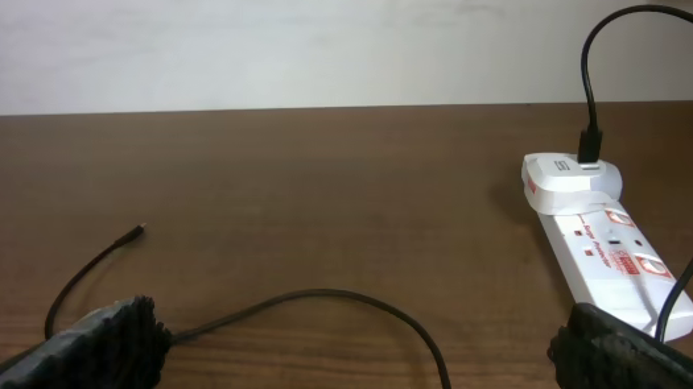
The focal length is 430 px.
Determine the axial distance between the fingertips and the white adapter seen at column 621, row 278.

Estimated 0.157 m.

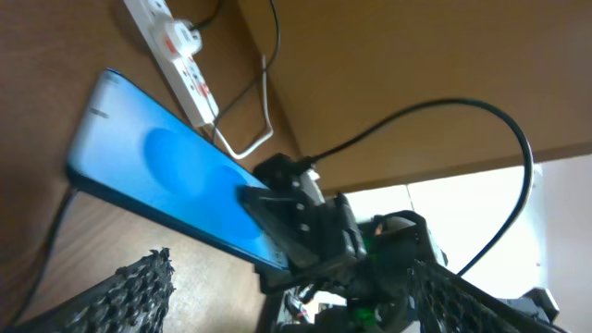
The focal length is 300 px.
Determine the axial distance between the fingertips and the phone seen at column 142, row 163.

Estimated 0.062 m.

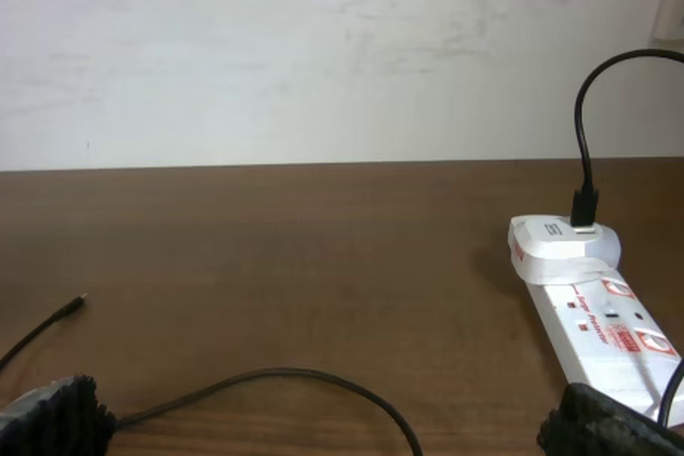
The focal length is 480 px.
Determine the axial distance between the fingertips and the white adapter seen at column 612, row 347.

Estimated 0.165 m.

